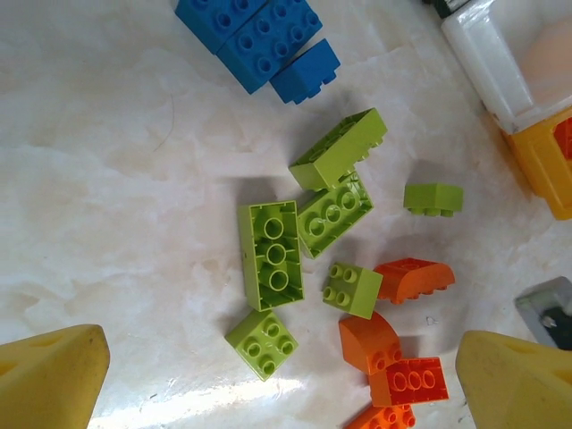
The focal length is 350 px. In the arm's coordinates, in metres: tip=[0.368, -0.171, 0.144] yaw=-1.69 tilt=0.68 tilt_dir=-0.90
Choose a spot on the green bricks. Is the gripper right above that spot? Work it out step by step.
Green bricks: at (268, 255)
Spot straight below the gripper: (173, 276)
Offset right in the picture ~ 0.054 m
Offset up in the picture ~ 0.012 m
Picture right, in the arm's axes = (cos(yaw), sin(yaw)) = (cos(-1.69), sin(-1.69)) = (-0.119, -0.993)
Picture up, in the arm's axes = (-sin(yaw), cos(yaw)) = (0.993, -0.119)
Move = offset right * picture right + offset up * picture up = 0.054 * (-0.119, -0.993) + 0.012 * (0.993, -0.119) = (0.005, -0.055) m
New position = tip + move = (0.368, -0.171) + (0.005, -0.055) = (0.373, -0.226) m
Distance to move = sqrt(0.005**2 + (-0.055)**2) = 0.055 m
Lined up (within 0.02 m)? 0.055 >= 0.02, so no
